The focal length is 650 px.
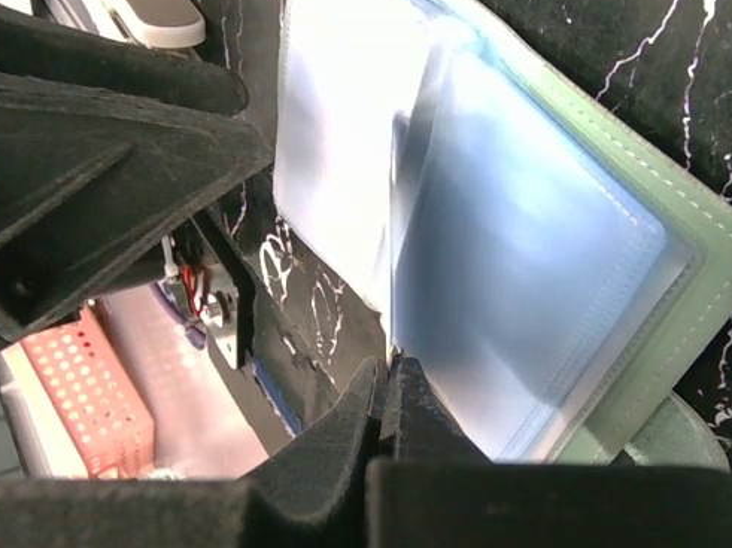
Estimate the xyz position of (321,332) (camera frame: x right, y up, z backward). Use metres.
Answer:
(-0.018, -0.025, -0.270)

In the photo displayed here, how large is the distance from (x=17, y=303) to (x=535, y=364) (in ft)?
0.43

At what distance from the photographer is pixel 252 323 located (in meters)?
0.35

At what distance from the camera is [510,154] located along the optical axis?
0.13 meters

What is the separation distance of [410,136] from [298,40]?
0.179ft

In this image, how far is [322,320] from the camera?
0.27m

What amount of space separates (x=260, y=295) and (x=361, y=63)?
0.601 feet

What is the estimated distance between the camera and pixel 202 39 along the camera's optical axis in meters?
0.28

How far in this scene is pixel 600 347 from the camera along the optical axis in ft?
0.41

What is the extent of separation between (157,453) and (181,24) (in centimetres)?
59.7

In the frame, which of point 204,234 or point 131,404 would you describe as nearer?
point 204,234

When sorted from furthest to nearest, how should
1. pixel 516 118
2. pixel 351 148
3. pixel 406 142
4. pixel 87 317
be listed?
pixel 87 317, pixel 351 148, pixel 406 142, pixel 516 118

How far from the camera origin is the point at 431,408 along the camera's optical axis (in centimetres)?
10.4

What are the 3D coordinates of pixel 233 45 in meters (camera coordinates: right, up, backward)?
(-0.052, 0.092, -0.267)

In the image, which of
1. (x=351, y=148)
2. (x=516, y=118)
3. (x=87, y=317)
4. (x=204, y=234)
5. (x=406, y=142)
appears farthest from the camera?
(x=87, y=317)

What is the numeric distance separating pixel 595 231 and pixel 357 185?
8.4 centimetres

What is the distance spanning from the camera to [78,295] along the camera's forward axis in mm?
178

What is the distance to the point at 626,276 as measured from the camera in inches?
4.57

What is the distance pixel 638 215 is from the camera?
111 mm

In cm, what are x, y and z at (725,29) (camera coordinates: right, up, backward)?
(5.8, 4.0, -10.0)

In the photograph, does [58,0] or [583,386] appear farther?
[58,0]
